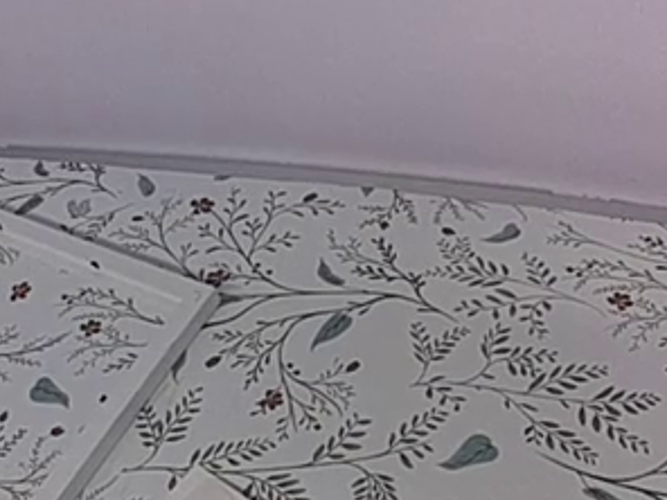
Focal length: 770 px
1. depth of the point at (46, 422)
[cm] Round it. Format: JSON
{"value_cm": 43}
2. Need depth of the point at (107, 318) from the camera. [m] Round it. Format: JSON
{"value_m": 0.49}
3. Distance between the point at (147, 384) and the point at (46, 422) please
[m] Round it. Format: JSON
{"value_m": 0.07}
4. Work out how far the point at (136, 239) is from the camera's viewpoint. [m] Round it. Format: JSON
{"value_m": 0.54}
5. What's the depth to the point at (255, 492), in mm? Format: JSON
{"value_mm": 390}
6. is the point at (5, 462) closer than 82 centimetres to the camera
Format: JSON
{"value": true}
